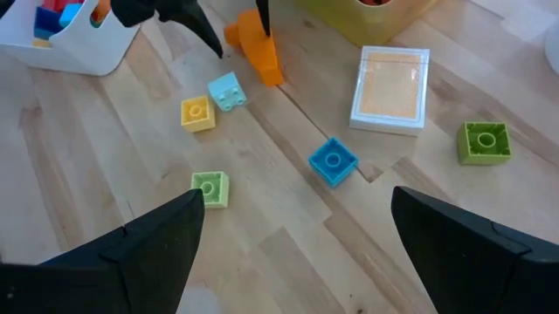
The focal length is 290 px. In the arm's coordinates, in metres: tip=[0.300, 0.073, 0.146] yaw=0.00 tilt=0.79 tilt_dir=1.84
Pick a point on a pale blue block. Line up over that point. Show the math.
Pale blue block: pixel (225, 91)
Where the gripper would land: (337, 243)
Offset right in the picture ≈ -0.101 m
Offset up in the picture ≈ 0.153 m
Picture right, in the arm's axes = (cos(yaw), sin(yaw)) = (cos(0.00), sin(0.00)) = (1.000, 0.000)
Picture up, in the arm's axes = (-sin(yaw), cos(yaw)) = (0.000, 1.000)
Move = offset right × picture right + offset up × picture up = -0.101 × (1.000, 0.000) + 0.153 × (0.000, 1.000) = (-0.101, 0.153) m
New position = tip + move = (0.300, 0.073) + (-0.101, 0.153) = (0.199, 0.226) m
Distance to move = √((-0.101)² + 0.153²) = 0.183 m
Lined up before the move (within 0.02 m)? 0.183 ≥ 0.02, so no
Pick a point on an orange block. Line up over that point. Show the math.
Orange block: pixel (257, 44)
Where the gripper would land: (337, 243)
Offset right in the picture ≈ -0.068 m
Offset up in the picture ≈ 0.210 m
Picture right, in the arm's axes = (cos(yaw), sin(yaw)) = (cos(0.00), sin(0.00)) = (1.000, 0.000)
Picture up, in the arm's axes = (-sin(yaw), cos(yaw)) = (0.000, 1.000)
Move = offset right × picture right + offset up × picture up = -0.068 × (1.000, 0.000) + 0.210 × (0.000, 1.000) = (-0.068, 0.210) m
New position = tip + move = (0.300, 0.073) + (-0.068, 0.210) = (0.232, 0.283) m
Distance to move = √((-0.068)² + 0.210²) = 0.221 m
Lined up before the move (within 0.02 m)? 0.221 ≥ 0.02, so no
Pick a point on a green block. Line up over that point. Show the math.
Green block: pixel (484, 143)
Where the gripper would land: (337, 243)
Offset right in the picture ≈ 0.132 m
Offset up in the picture ≈ 0.077 m
Picture right, in the arm's axes = (cos(yaw), sin(yaw)) = (cos(0.00), sin(0.00)) = (1.000, 0.000)
Picture up, in the arm's axes = (-sin(yaw), cos(yaw)) = (0.000, 1.000)
Move = offset right × picture right + offset up × picture up = 0.132 × (1.000, 0.000) + 0.077 × (0.000, 1.000) = (0.132, 0.077) m
New position = tip + move = (0.300, 0.073) + (0.132, 0.077) = (0.432, 0.150) m
Distance to move = √(0.132² + 0.077²) = 0.153 m
Lined up before the move (within 0.02 m)? 0.153 ≥ 0.02, so no
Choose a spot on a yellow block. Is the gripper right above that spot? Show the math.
Yellow block: pixel (196, 108)
Where the gripper would land: (337, 243)
Offset right in the picture ≈ -0.138 m
Offset up in the picture ≈ 0.143 m
Picture right, in the arm's axes = (cos(yaw), sin(yaw)) = (cos(0.00), sin(0.00)) = (1.000, 0.000)
Picture up, in the arm's axes = (-sin(yaw), cos(yaw)) = (0.000, 1.000)
Move = offset right × picture right + offset up × picture up = -0.138 × (1.000, 0.000) + 0.143 × (0.000, 1.000) = (-0.138, 0.143) m
New position = tip + move = (0.300, 0.073) + (-0.138, 0.143) = (0.162, 0.216) m
Distance to move = √((-0.138)² + 0.143²) = 0.199 m
Lined up (within 0.02 m)? 0.199 ≥ 0.02, so no
